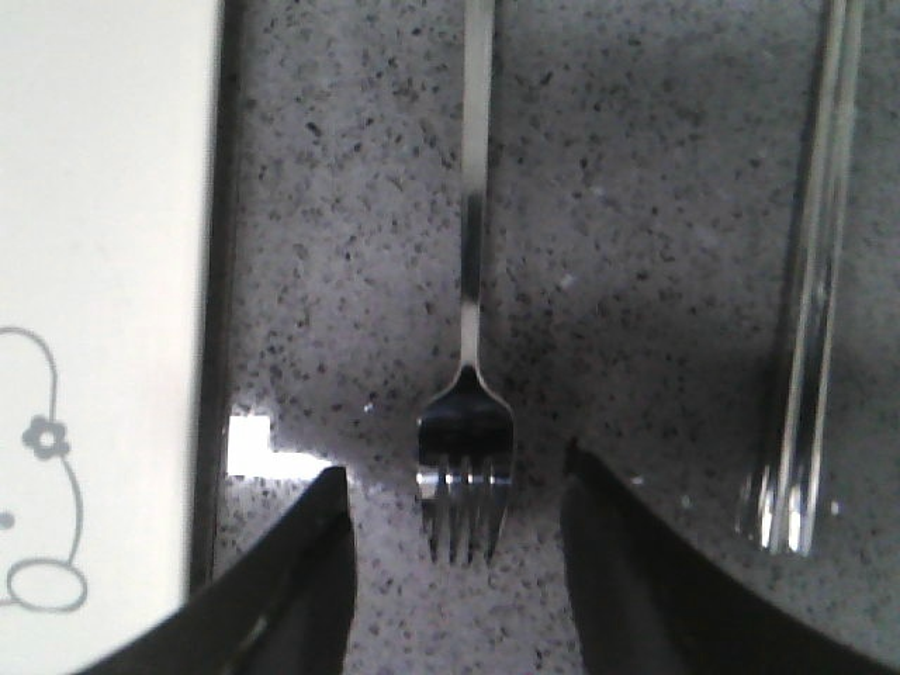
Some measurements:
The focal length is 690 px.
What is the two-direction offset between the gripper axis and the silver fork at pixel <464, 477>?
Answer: Move 1 mm right and 26 mm down.
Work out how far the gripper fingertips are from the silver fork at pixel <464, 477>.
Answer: Looks like 57 mm.
